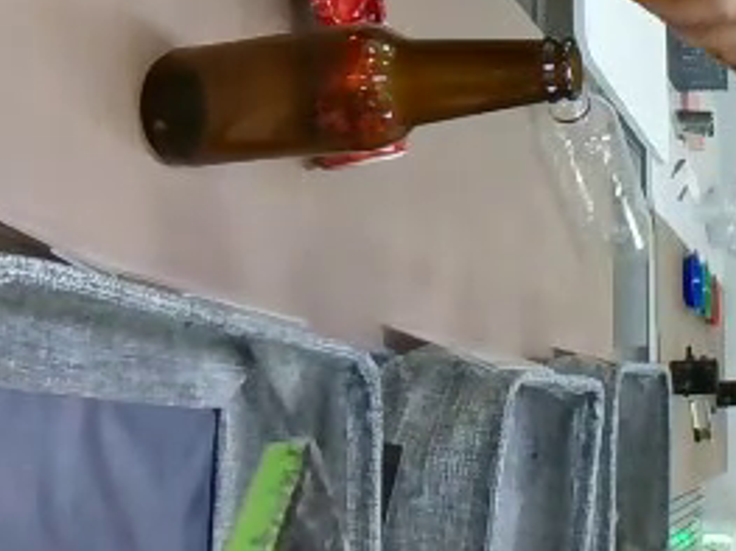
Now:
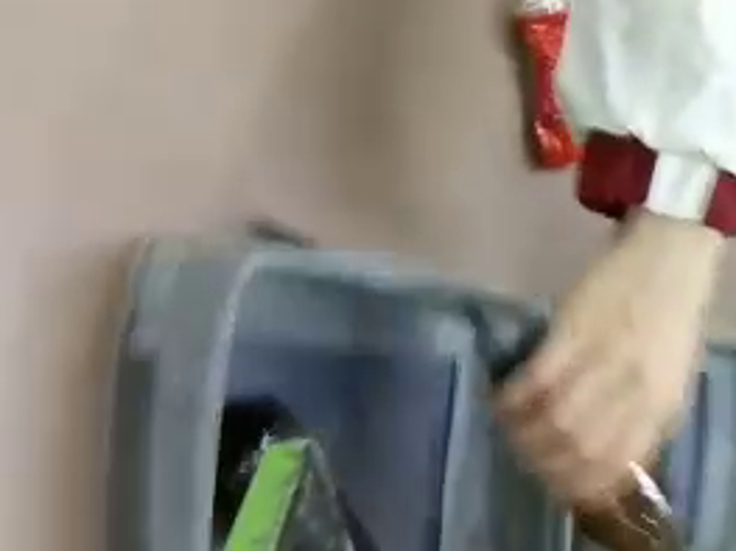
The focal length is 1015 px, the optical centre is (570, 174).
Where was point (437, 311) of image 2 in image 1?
[199, 350]
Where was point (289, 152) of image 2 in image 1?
[17, 120]
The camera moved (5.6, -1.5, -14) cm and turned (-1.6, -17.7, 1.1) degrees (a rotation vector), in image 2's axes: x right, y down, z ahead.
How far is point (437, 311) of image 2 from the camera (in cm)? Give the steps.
Match in image 1: (199, 350)
Lens distortion: too large to triangulate
Depth by eye ≈ 60.2 cm
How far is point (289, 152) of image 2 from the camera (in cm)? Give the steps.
Match in image 1: (17, 120)
Lens distortion: too large to triangulate
Depth by eye ≈ 53.1 cm
